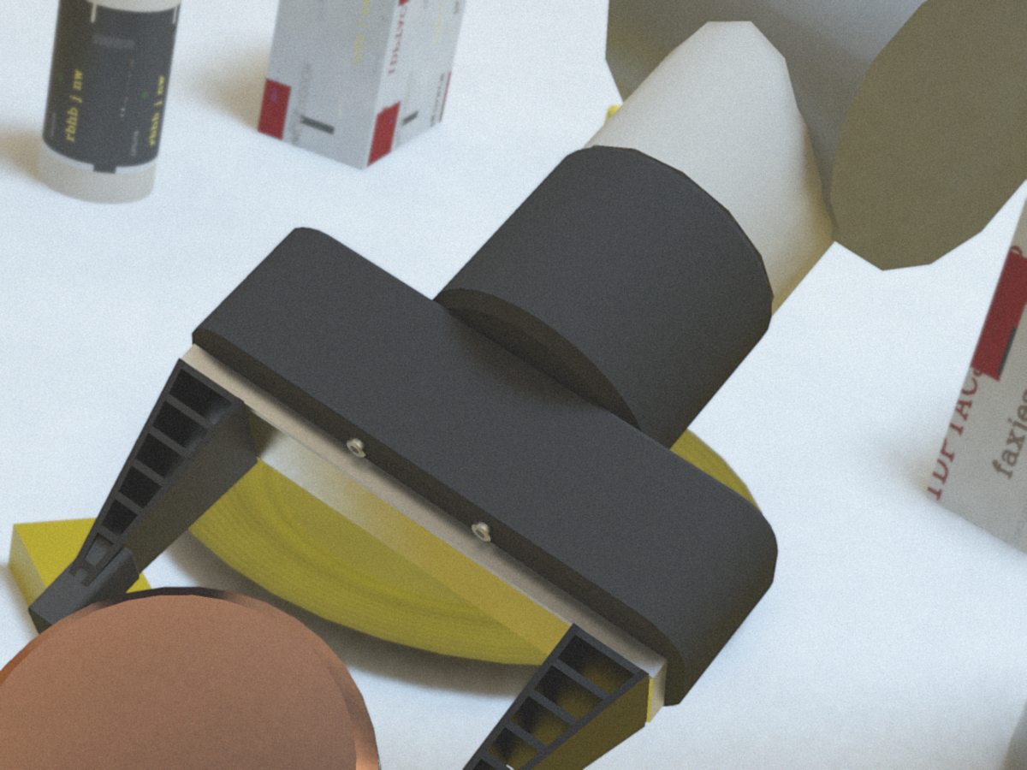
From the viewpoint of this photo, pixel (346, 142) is 1112 mm away.
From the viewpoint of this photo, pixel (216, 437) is 498 mm away.
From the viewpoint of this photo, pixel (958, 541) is 907 mm away.
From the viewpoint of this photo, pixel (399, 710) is 730 mm away.
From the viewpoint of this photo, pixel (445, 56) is 1164 mm away.
